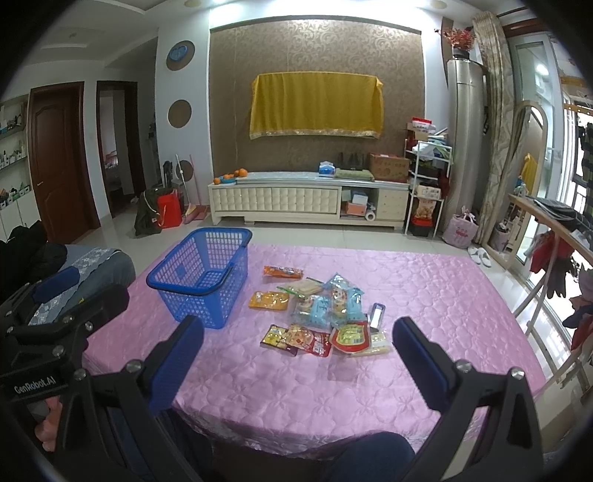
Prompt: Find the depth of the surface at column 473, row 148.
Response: approximately 134.0 centimetres

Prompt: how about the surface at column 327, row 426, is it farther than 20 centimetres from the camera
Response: yes

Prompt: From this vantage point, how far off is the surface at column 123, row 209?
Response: approximately 270.2 centimetres

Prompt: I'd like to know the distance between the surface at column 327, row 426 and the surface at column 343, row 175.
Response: approximately 175.0 centimetres

